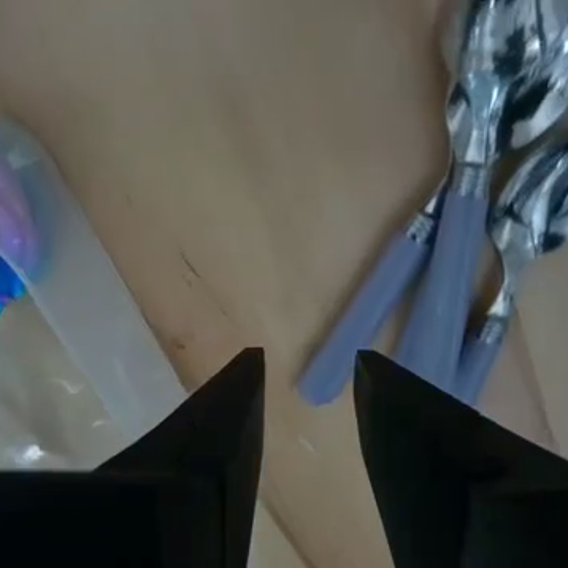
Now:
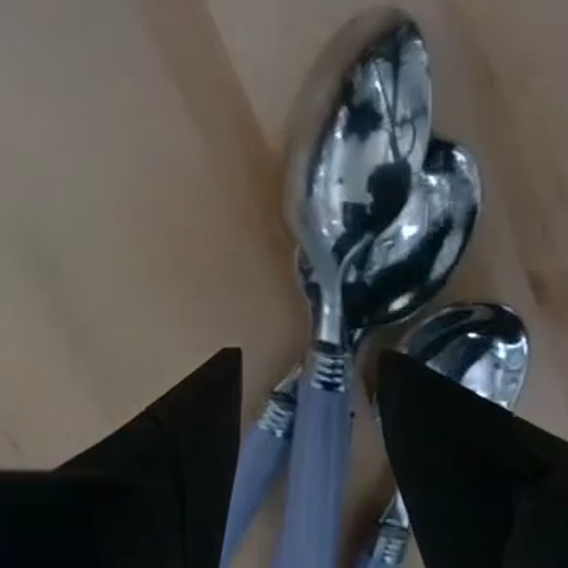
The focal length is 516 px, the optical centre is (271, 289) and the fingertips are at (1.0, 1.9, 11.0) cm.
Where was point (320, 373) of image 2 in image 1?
[467, 184]
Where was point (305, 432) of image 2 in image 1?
[446, 236]
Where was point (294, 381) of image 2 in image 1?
[439, 198]
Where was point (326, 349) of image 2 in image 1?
[472, 166]
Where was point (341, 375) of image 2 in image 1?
[481, 186]
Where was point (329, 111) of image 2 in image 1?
out of view
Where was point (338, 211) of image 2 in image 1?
[489, 58]
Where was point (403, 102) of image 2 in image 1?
out of view
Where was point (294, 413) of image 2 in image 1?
[437, 221]
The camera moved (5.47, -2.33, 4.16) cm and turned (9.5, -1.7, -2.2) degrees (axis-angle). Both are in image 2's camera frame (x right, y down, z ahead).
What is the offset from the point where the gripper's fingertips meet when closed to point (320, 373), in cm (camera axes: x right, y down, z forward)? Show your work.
In image 1: (467, 184)
Lens distortion: small
Without the rotation = (467, 184) rotated by (-9.5, 1.7, 2.2) degrees = (483, 278)
Disparity in x = 483 − 320 = 163 px
Pixels from centre = 483 − 271 = 212 px
Depth = (focal length × move right − pixels from centre × move ahead) ÷ disparity = (516 × 5.47 − 212 × 4.16) ÷ 163 = (2822.52 − 881.92) ÷ 163 = 1940.6 ÷ 163 = 11.9 cm
Right of the camera = (x − centre x) × depth ÷ focal length = (320 − 271) × 11.9 ÷ 516 = 1.1 cm
Down from the camera = (y − centre y) × depth ÷ focal length = (373 − 289) × 11.9 ÷ 516 = 1.9 cm
Offset = (right, down, depth) − fingertips = (1.1, 1.9, 11.9) − (1.0, 1.9, 11.0) = (0.1, 0.0, 0.9) cm
Between the fingers? maybe
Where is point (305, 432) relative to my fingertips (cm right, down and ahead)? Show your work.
In image 1: (446, 236)
Lens distortion: small
Without the rotation = (446, 236) rotated by (-9.5, 1.7, 2.2) degrees = (463, 329)
Disparity in x = 463 − 305 = 158 px
Pixels from centre = 463 − 271 = 192 px
Depth = (focal length × move right − pixels from centre × move ahead) ÷ disparity = (516 × 5.47 − 192 × 4.16) ÷ 158 = (2822.52 − 798.72) ÷ 158 = 2023.8 ÷ 158 = 12.8 cm
Right of the camera = (x − centre x) × depth ÷ focal length = (305 − 271) × 12.8 ÷ 516 = 0.8 cm
Down from the camera = (y − centre y) × depth ÷ focal length = (432 − 289) × 12.8 ÷ 516 = 3.5 cm
Offset = (right, down, depth) − fingertips = (0.8, 3.5, 12.8) − (1.0, 1.9, 11.0) = (-0.2, 1.6, 1.8) cm
Between the fingers? no
